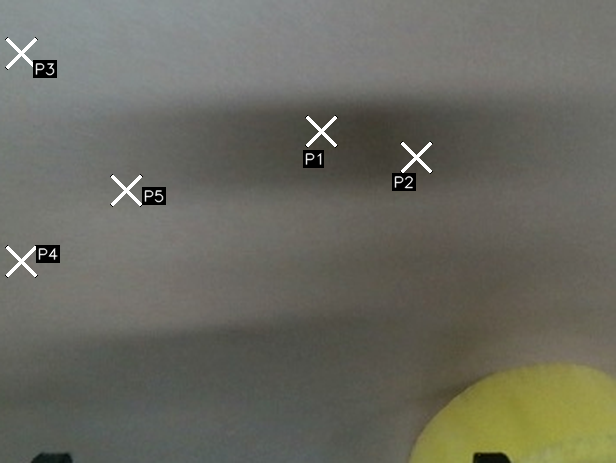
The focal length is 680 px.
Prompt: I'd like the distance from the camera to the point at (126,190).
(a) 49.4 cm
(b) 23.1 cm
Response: (b)

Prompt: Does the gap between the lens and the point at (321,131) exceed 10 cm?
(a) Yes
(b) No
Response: (a)

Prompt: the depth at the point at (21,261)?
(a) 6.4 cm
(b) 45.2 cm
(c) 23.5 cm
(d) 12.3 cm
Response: (c)

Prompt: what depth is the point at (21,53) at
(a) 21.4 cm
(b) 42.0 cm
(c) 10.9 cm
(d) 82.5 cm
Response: (a)

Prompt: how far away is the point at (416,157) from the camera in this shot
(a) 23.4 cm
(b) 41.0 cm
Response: (a)

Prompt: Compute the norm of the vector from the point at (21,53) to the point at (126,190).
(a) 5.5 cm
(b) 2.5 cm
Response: (a)

